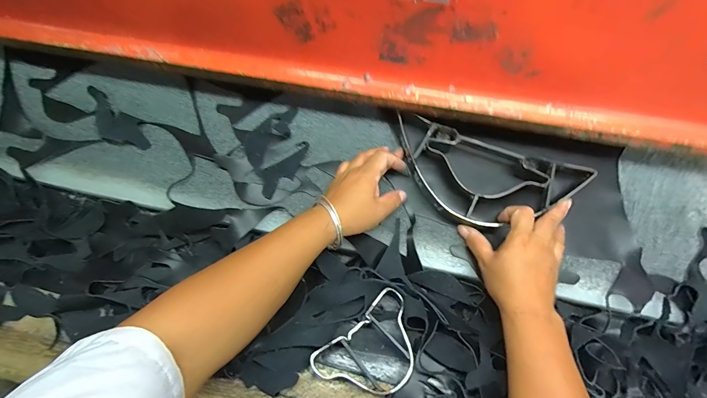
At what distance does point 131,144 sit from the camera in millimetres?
488

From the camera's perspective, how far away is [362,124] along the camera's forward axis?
19.21 inches

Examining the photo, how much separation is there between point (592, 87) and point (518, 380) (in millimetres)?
337

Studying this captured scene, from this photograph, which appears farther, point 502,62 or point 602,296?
point 602,296

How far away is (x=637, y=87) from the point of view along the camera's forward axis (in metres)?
0.382

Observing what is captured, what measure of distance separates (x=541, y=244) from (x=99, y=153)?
60.3 cm

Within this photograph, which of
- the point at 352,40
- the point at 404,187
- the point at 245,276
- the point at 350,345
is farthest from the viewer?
the point at 404,187

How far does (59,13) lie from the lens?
0.618 m

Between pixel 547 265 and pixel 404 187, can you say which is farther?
pixel 404 187

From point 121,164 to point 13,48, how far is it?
0.250m

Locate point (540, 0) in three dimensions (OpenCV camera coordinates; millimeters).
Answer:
(164, -174, 289)

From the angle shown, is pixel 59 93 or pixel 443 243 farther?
pixel 59 93

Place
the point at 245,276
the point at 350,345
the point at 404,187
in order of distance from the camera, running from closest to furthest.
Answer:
the point at 245,276
the point at 350,345
the point at 404,187

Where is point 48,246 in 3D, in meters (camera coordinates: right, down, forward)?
(-0.412, 0.064, 0.445)

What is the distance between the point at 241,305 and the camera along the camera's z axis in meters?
0.329

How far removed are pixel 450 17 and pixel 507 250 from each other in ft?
0.836

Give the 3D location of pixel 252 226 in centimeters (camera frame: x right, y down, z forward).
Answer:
(-13.7, 3.7, 44.8)

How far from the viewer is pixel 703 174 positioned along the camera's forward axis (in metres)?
0.450

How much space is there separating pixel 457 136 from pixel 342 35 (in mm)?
197

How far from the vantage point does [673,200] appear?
0.440 metres

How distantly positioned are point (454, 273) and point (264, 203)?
0.892 ft

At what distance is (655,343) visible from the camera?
405 millimetres

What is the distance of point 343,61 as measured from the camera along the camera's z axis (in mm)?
412
